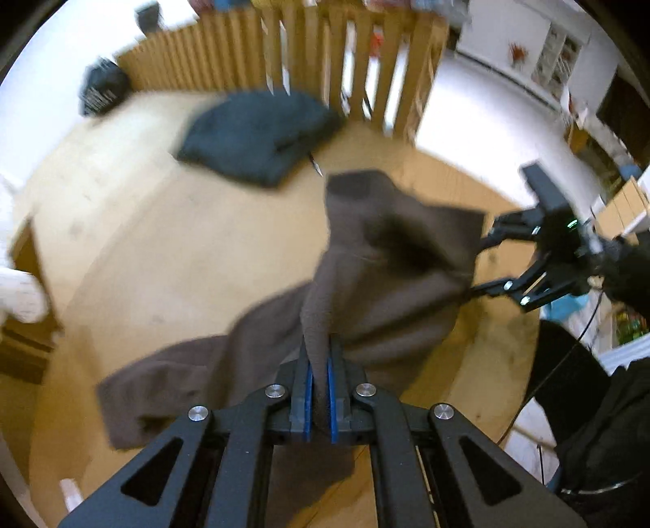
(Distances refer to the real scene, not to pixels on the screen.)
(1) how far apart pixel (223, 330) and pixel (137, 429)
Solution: 0.171 meters.
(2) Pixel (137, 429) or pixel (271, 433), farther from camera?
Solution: Pixel (137, 429).
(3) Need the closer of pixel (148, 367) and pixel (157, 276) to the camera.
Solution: Pixel (148, 367).
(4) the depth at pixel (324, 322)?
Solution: 0.115 meters.
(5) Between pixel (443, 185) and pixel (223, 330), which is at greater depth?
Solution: Pixel (443, 185).
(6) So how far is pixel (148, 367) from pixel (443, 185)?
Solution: 0.525 meters.
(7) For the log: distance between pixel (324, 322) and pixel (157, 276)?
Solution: 0.320 meters.
